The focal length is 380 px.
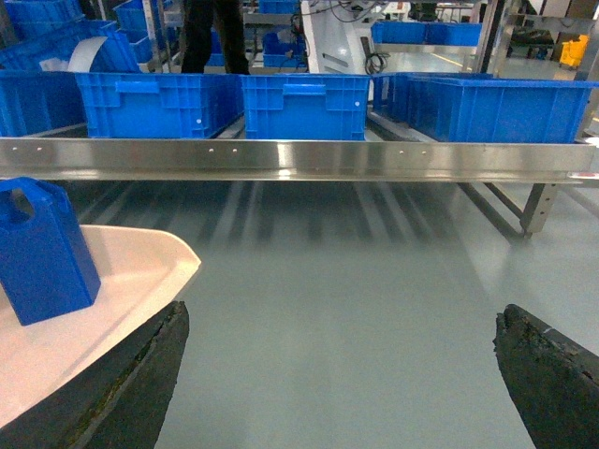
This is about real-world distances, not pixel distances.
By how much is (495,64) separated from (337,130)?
1.132 meters

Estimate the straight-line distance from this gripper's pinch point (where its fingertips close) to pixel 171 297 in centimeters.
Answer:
19.4

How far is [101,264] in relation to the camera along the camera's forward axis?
0.299 metres

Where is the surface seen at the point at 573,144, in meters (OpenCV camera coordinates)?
(0.705, -0.229, 0.977)

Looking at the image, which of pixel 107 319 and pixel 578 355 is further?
pixel 107 319

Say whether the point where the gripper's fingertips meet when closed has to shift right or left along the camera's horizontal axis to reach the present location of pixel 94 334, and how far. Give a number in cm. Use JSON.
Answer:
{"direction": "left", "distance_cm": 14.7}

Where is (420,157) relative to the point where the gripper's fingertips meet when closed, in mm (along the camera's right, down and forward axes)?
(282, -210, 842)

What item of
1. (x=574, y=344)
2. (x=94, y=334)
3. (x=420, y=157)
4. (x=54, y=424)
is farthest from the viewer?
(x=420, y=157)

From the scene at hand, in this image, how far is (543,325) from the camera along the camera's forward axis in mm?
90

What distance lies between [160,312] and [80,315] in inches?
8.45

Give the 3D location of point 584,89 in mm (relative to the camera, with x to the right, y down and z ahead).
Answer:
(707, -360, 941)

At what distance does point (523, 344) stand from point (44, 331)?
0.283 m

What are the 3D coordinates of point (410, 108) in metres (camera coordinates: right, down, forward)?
(0.370, -0.432, 1.312)

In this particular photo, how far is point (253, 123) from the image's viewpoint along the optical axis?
100.8cm

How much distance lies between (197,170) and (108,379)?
3.047ft

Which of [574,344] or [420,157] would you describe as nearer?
[574,344]

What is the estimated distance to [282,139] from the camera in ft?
3.134

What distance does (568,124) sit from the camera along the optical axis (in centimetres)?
98.4

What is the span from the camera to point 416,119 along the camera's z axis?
1.255 m

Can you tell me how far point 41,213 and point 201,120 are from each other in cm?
77.7

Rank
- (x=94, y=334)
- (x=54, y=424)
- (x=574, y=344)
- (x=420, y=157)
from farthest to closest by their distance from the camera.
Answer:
(x=420, y=157) → (x=94, y=334) → (x=574, y=344) → (x=54, y=424)

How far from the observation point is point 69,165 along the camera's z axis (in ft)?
3.034

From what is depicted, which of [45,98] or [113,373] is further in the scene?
[45,98]

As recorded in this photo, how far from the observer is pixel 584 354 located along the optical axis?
0.080 m

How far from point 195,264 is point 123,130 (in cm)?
82.6

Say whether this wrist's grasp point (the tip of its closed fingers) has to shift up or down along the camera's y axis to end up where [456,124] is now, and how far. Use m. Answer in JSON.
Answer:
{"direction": "up", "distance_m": 0.306}

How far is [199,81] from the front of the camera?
3.112 ft
